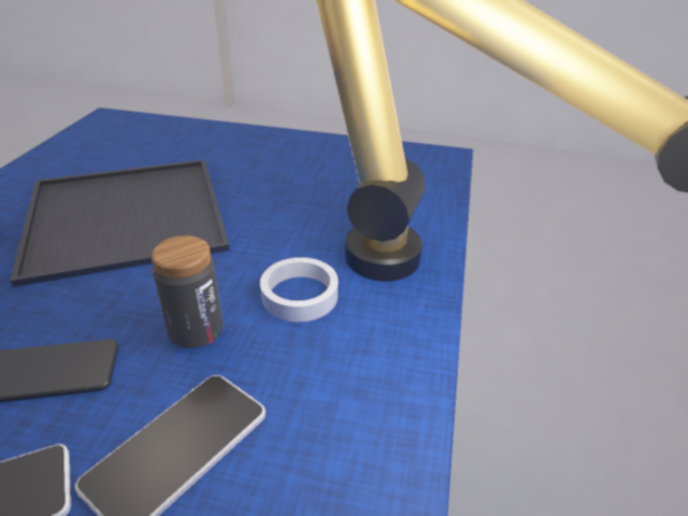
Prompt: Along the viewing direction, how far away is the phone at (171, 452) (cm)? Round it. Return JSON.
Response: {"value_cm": 48}

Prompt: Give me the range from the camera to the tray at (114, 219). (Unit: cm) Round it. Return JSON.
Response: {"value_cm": 79}

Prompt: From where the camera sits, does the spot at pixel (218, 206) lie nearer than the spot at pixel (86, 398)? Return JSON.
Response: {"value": false}

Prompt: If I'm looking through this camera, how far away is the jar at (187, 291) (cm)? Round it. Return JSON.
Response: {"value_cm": 54}

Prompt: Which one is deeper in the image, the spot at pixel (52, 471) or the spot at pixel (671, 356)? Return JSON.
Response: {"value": "spot at pixel (671, 356)"}

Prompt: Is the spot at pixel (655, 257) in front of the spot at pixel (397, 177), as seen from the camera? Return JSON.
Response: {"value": false}

